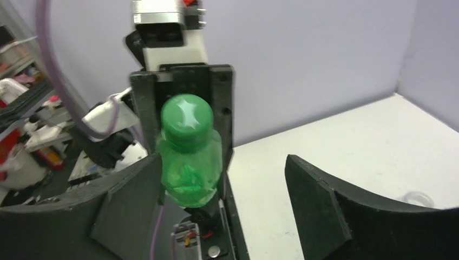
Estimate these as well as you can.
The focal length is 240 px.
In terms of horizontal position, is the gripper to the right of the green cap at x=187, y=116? Yes.
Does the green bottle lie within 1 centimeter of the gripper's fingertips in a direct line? No.
